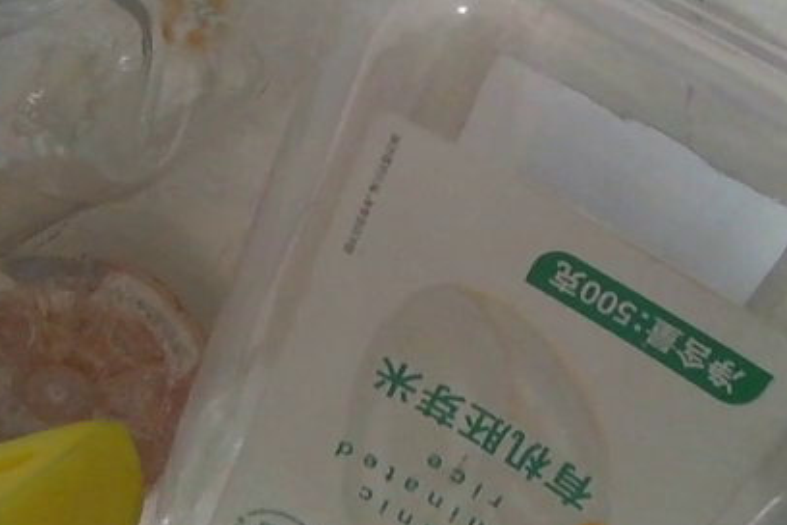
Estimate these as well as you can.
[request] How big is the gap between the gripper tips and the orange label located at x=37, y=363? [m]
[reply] 0.097 metres
